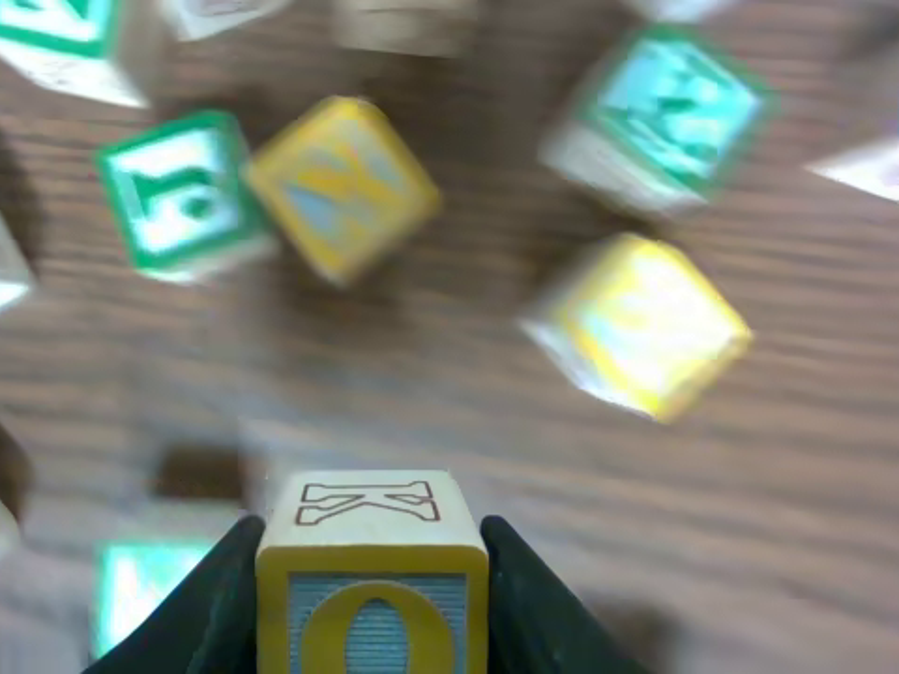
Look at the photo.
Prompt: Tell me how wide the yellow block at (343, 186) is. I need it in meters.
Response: 0.032 m.

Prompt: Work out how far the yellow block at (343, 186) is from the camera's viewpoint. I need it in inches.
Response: 5.3 in.

